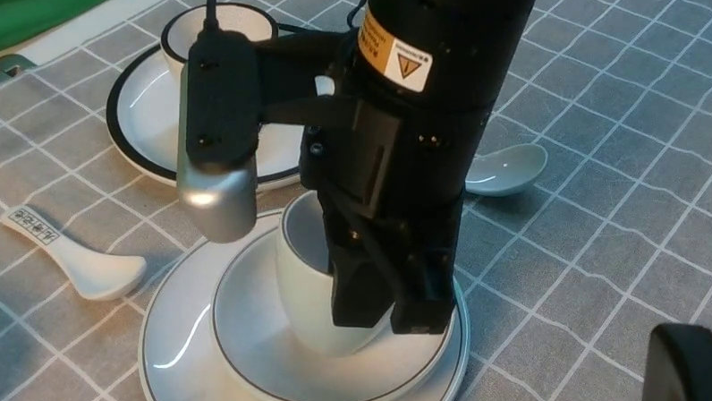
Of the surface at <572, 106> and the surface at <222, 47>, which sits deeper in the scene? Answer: surface at <572, 106>
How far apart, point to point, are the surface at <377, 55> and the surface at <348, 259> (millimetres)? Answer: 101
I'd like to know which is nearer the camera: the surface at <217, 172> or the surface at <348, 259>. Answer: surface at <217, 172>
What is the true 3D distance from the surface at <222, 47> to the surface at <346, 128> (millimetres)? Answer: 57
